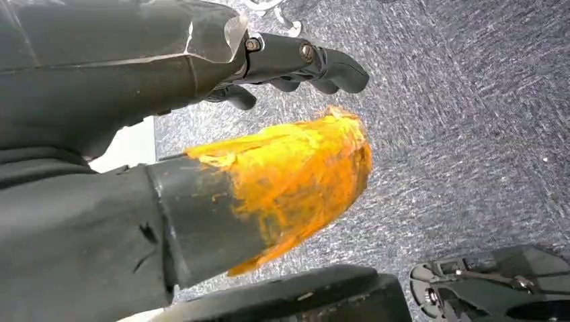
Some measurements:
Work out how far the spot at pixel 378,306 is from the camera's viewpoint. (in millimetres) 90 mm
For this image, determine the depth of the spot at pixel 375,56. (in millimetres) 648 mm
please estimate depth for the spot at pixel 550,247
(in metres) 0.420 m
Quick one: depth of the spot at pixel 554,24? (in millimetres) 441 mm
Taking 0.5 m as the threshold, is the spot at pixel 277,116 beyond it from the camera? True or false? true
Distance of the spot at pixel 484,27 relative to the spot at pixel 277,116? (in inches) 20.6 in
